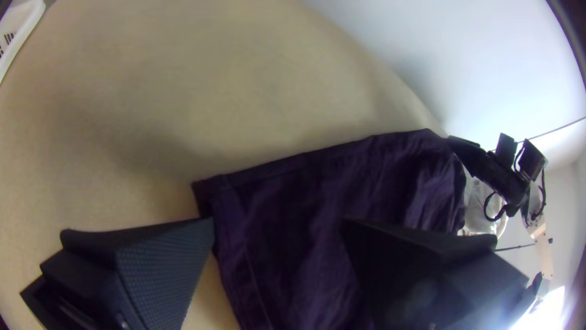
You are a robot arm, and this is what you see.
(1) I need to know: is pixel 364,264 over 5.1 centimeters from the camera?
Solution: Yes
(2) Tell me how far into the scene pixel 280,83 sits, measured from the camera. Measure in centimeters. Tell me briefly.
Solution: The distance between the lens and pixel 280,83 is 18.8 centimeters.
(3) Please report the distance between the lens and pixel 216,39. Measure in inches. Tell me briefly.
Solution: Pixel 216,39 has a depth from the camera of 6.4 inches.
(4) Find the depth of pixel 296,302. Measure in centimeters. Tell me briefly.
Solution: The z-distance from the camera to pixel 296,302 is 13.9 centimeters.
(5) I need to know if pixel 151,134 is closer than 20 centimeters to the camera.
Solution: Yes
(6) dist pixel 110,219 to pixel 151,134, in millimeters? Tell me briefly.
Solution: The vector from pixel 110,219 to pixel 151,134 has a length of 64 millimeters.
